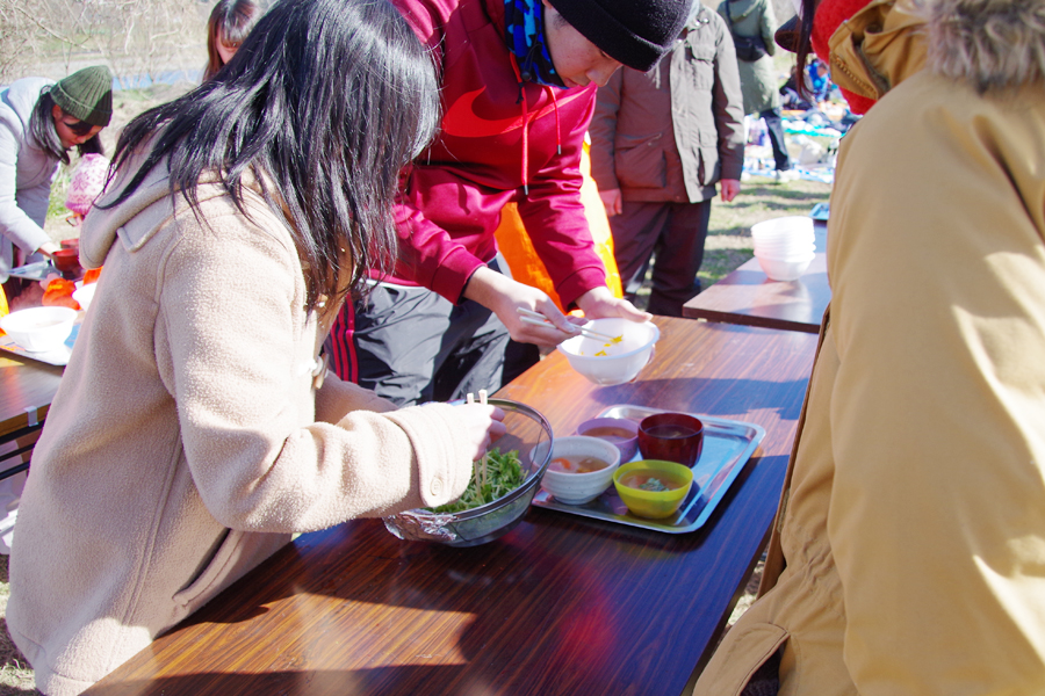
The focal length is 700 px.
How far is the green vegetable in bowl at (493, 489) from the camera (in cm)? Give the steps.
Opposite edges: (446, 512), (516, 450)
Actual span ≈ 17.3 cm
Span in pixels = √((516 − 446)² + (512 − 450)²) = 94 px
Distance from the camera = focal length × actual span ÷ span in pixels = 700 × 17.3 ÷ 94 = 128.8 cm
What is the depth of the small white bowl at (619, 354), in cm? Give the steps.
Opposite edges: (557, 346), (655, 346)
Actual span ≈ 23.2 cm
Span in pixels = 655 − 557 = 98 px
Distance from the camera = focal length × actual span ÷ span in pixels = 700 × 23.2 ÷ 98 = 165.7 cm
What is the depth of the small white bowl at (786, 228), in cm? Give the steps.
Opposite edges: (751, 228), (813, 229)
Actual span ≈ 24.0 cm
Span in pixels = √((813 − 751)² + (229 − 228)²) = 62 px
Distance from the camera = focal length × actual span ÷ span in pixels = 700 × 24.0 ÷ 62 = 271.0 cm
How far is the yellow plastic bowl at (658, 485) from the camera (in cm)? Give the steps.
Opposite edges: (613, 481), (692, 481)
Actual span ≈ 14.1 cm
Span in pixels = 692 − 613 = 79 px
Distance from the camera = focal length × actual span ÷ span in pixels = 700 × 14.1 ÷ 79 = 124.9 cm
